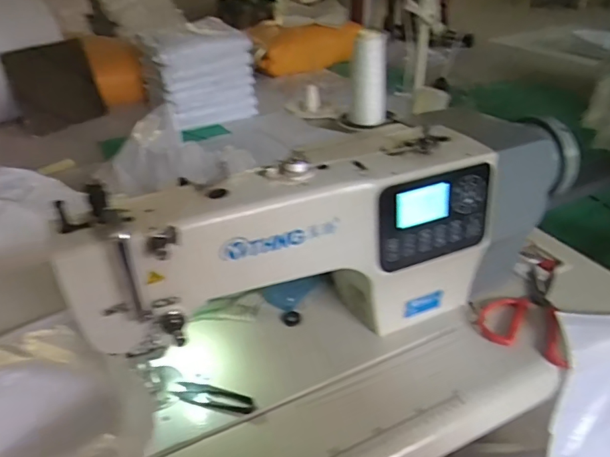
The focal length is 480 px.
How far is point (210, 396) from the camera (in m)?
0.530
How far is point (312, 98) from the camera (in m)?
1.001
